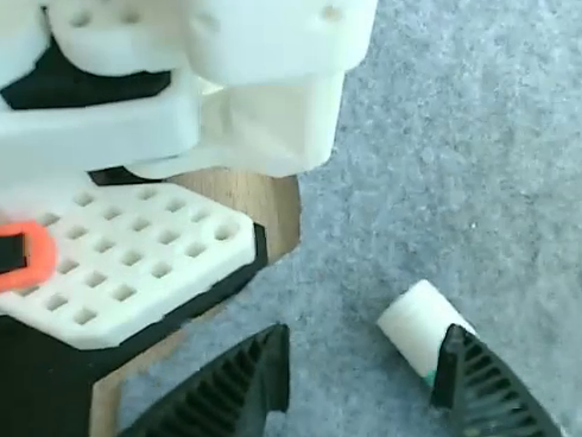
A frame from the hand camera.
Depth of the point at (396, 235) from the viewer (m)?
0.17
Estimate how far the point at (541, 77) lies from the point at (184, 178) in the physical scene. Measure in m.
0.14
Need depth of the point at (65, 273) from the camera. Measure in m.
0.15
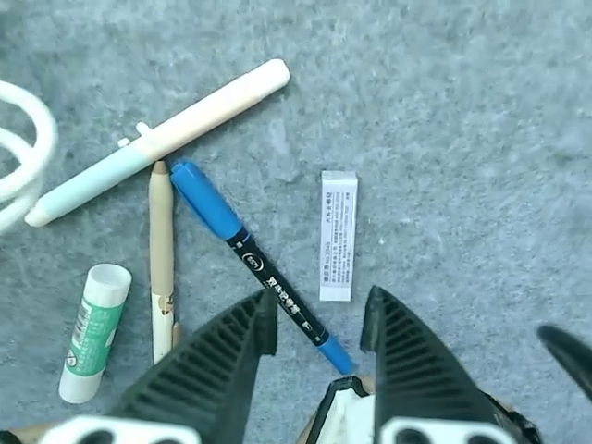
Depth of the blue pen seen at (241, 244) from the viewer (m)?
0.20
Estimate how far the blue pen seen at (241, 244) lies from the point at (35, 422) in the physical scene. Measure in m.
0.19
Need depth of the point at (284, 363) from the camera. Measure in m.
0.23
